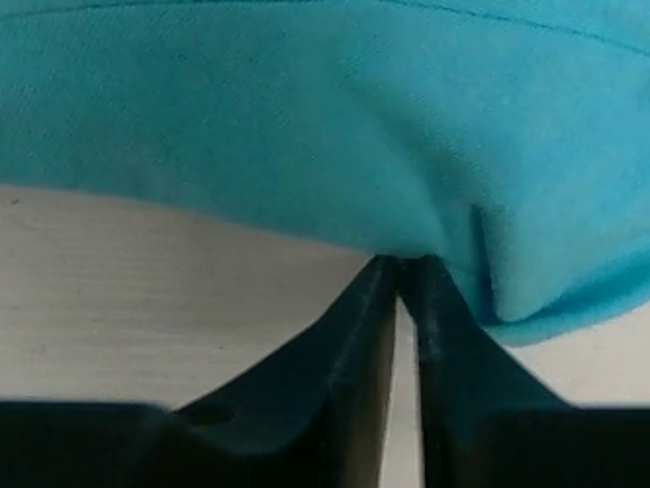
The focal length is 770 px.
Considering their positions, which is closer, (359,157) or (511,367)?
(511,367)

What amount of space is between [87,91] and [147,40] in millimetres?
12

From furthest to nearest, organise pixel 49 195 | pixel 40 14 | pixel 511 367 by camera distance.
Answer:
pixel 49 195
pixel 40 14
pixel 511 367

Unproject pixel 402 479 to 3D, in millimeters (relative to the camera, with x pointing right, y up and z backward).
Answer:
(19, -56, -185)

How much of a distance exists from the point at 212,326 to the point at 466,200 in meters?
0.06

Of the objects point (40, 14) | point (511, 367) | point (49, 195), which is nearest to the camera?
point (511, 367)

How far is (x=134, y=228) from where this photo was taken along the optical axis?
0.460 feet

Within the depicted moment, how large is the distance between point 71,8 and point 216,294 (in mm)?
58

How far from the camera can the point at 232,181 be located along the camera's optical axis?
132mm

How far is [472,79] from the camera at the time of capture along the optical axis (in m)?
0.12

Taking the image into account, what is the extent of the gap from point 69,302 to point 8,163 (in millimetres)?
32

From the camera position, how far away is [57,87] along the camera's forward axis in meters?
0.12

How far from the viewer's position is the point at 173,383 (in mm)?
161

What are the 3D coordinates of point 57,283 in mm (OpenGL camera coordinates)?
(-47, -7, -145)

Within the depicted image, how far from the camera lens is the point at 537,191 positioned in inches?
5.29

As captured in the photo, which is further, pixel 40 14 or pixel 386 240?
pixel 386 240

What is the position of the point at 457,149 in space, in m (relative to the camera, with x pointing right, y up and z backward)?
(0.023, 0.016, -0.130)

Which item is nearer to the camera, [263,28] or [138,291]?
[263,28]

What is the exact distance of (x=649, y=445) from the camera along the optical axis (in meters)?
0.03

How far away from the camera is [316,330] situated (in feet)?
0.36

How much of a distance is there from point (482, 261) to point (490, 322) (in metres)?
0.02

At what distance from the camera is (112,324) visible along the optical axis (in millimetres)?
152
